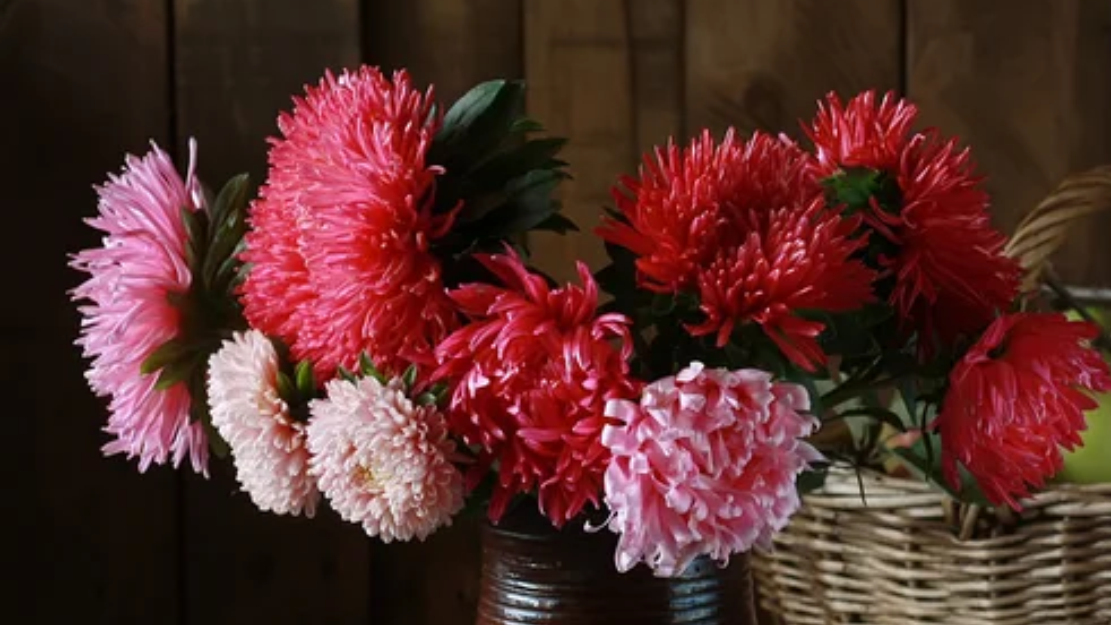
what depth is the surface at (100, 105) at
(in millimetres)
Close to 1519 mm.

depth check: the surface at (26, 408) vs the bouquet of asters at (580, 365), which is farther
The farther one is the surface at (26, 408).

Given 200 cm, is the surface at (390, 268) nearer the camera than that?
yes

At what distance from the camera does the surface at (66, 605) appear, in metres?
It's 1.535 m away.

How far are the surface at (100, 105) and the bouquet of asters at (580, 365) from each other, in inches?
They're about 22.9 in apart.

